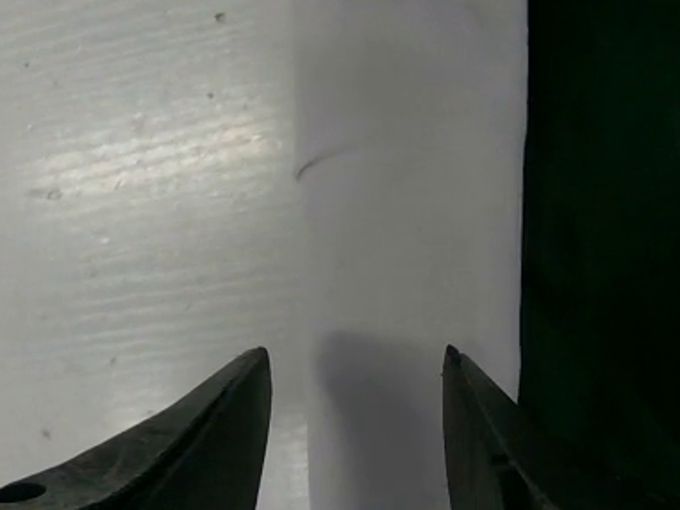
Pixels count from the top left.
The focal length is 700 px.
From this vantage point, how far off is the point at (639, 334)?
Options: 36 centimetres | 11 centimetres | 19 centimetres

19 centimetres

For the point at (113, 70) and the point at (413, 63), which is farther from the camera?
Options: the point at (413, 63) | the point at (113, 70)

the point at (113, 70)

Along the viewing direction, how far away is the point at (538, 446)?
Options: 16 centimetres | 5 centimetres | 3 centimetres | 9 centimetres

9 centimetres

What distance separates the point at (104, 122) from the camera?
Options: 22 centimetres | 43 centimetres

22 centimetres

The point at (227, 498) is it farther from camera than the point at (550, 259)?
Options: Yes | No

No

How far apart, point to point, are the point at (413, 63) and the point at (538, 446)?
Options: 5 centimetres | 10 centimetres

10 centimetres

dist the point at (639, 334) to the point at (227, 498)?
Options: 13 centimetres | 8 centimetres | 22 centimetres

13 centimetres

